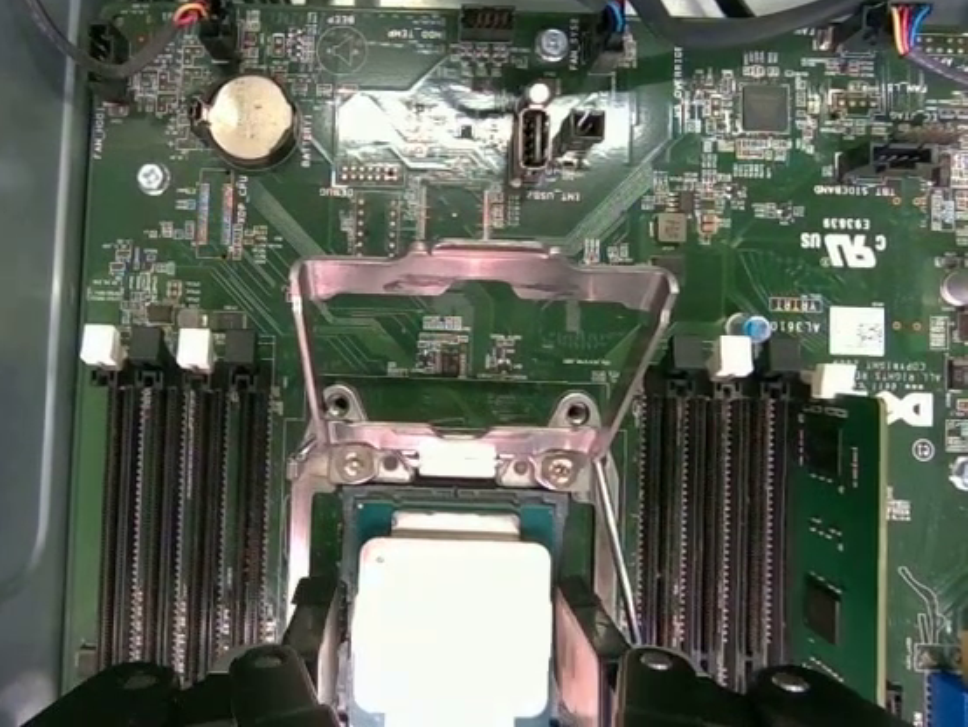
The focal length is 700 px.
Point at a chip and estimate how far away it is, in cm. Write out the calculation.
Pixel: (764, 114)
Edges: (741, 108), (788, 108)
Size in pixels = 788 - 741 = 47 px
Physical size: about 1.1 cm
Depth = focal length * physical size / size in pixels = 700 * 1.1 / 47 = 16.4 cm
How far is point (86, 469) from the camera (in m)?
0.160
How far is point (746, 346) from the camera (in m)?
0.145
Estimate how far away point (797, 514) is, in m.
0.153
